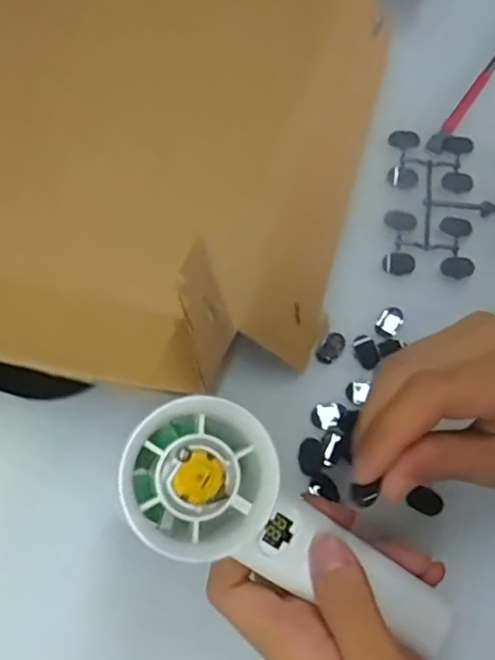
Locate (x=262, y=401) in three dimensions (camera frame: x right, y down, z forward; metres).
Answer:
(0.009, 0.039, 0.322)

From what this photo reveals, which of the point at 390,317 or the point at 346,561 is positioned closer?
the point at 346,561

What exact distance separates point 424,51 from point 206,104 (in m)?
0.162

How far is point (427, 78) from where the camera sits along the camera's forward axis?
18.54 inches

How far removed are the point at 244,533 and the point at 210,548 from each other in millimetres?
14

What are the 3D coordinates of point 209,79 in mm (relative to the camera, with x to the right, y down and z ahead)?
(-25, -172, 442)

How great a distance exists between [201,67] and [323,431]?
0.903 ft

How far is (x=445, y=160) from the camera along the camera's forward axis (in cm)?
38.2

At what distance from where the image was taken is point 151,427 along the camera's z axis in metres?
0.208

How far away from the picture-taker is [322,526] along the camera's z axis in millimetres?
229

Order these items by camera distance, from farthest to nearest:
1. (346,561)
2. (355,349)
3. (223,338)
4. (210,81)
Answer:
(210,81)
(355,349)
(223,338)
(346,561)

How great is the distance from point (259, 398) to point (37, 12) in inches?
11.05

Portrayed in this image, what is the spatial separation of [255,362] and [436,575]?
0.465 ft

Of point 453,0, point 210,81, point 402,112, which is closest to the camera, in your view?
point 453,0

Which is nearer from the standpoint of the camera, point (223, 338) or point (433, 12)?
point (223, 338)

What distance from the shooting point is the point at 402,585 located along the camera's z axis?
239mm

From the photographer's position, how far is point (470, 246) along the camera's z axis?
1.176 ft

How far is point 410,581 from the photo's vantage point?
24.4 centimetres

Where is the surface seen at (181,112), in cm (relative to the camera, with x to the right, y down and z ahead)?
(-4.5, -15.1, 44.8)

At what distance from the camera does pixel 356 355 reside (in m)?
0.335

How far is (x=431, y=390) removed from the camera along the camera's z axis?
204 mm

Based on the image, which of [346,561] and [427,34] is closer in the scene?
[346,561]

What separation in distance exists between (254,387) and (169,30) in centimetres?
26.7
